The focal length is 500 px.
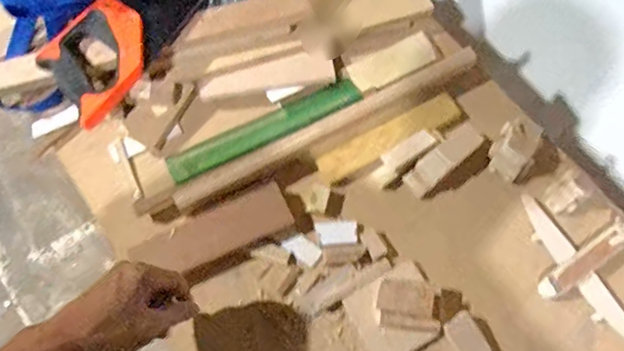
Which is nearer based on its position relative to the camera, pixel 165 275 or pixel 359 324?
pixel 165 275

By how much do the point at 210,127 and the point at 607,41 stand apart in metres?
0.78

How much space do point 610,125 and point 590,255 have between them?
50.3 cm

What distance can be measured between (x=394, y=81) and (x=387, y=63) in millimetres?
35

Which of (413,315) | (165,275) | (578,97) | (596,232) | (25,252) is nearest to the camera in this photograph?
(165,275)

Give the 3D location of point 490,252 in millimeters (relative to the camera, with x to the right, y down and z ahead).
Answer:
(217, 93, 614)

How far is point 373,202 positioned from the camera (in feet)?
2.06

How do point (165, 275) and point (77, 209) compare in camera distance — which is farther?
point (77, 209)

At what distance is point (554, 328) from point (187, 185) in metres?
0.45

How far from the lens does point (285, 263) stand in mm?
596

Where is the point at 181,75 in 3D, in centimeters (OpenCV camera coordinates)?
(-16.8, -13.0, 65.3)

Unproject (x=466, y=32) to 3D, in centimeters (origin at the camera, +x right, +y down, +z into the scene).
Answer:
(33.3, -30.7, 108.6)

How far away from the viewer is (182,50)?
2.101ft

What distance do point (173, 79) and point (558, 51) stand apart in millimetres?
764

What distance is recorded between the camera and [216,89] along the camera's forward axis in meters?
0.66

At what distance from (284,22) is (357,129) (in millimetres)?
172

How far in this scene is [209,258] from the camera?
0.58 meters

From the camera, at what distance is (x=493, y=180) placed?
2.089ft

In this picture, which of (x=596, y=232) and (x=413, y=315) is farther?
(x=596, y=232)

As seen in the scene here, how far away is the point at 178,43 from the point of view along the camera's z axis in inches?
25.10

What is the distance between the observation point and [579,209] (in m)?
0.63

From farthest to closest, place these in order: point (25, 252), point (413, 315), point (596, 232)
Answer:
point (25, 252)
point (596, 232)
point (413, 315)

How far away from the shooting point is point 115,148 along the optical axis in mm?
640
